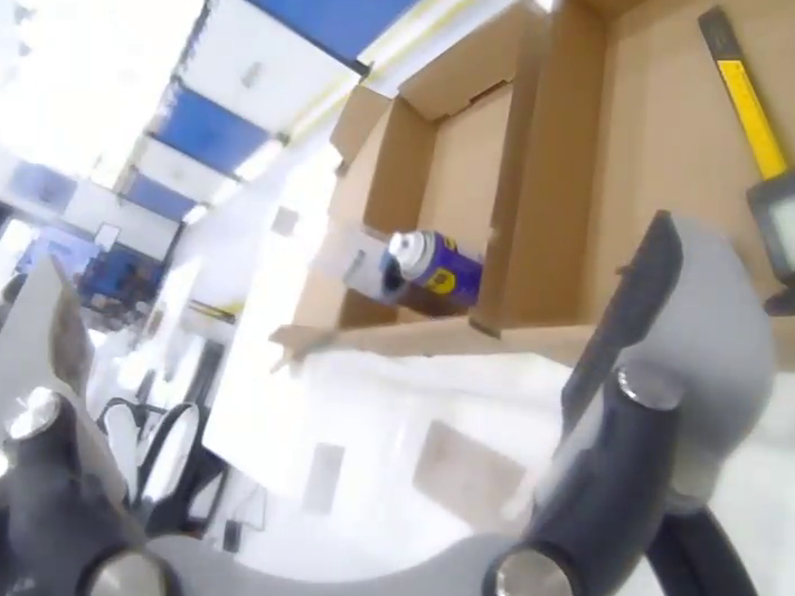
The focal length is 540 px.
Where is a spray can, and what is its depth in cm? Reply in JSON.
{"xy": [426, 258], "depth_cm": 41.0}
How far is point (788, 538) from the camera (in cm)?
22.9
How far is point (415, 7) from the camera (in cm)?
317.6
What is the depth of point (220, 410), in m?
1.013
